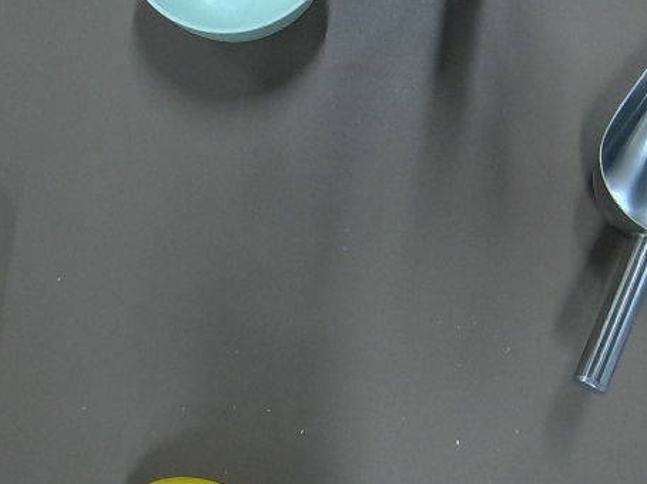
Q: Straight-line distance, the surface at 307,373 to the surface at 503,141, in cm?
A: ~19.9 centimeters
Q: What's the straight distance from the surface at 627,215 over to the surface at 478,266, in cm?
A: ~9.4 centimeters
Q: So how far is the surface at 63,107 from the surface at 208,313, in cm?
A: ~17.7 centimeters
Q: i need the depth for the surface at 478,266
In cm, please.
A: ~42.7 centimeters
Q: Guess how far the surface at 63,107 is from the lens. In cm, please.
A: ~45.3 centimeters
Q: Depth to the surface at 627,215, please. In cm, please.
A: ~37.9 centimeters
